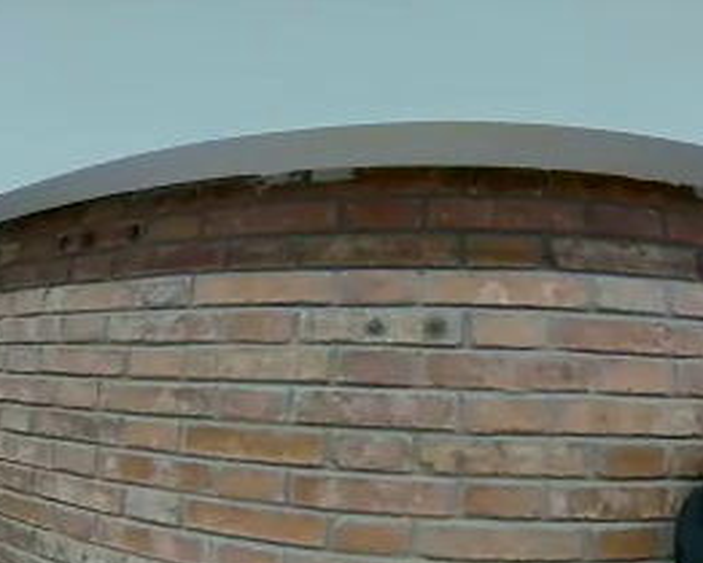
> What is the depth value of the surface at x=445, y=28? Reply in plain English.
The camera is 524 mm from the surface at x=445, y=28.
> What is the depth value of the surface at x=523, y=179? Reply in plain English.
The camera is 573 mm from the surface at x=523, y=179.
> What is the depth value of the surface at x=502, y=313? Reply in plain English.
The camera is 523 mm from the surface at x=502, y=313.
> What is the depth value of the surface at x=688, y=74? Reply in plain English.
The camera is 431 mm from the surface at x=688, y=74.
